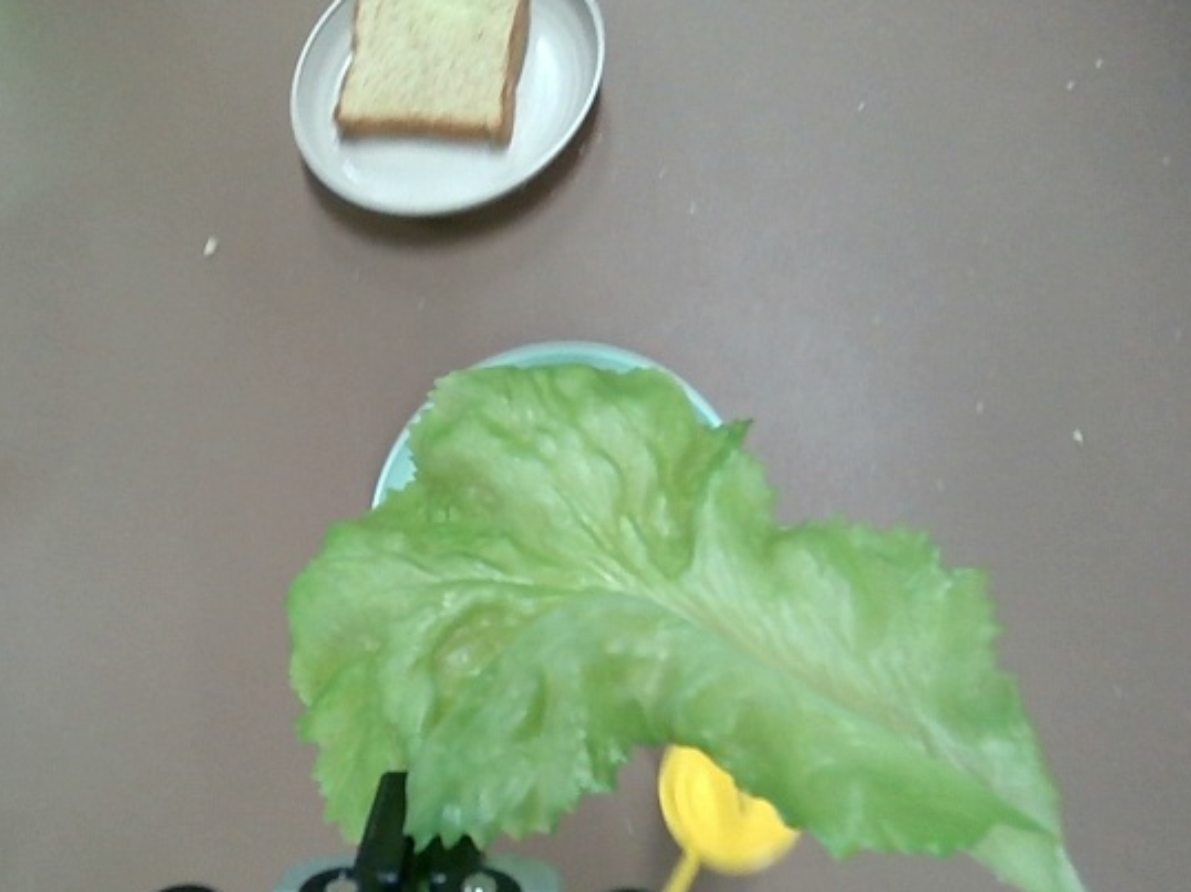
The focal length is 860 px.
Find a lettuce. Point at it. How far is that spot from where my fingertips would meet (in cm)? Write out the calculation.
Where the fingertips would meet: at (436, 827), depth: about 16.4 cm
Lettuce: at (583, 589), depth: about 16.2 cm
Forward = object depth - fingertip depth = 16.2 - 16.4 = -0.2 cm
Right of the fingertips: about 2.8 cm
Down from the fingertips: about -4.6 cm
Total distance = sqrt(forward^2 + right^2 + down^2) = sqrt((-0.2)^2 + 2.8^2 + (-4.6)^2) = 5.4 cm
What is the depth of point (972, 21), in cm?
48.8
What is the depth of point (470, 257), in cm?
51.8
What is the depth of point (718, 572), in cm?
15.8
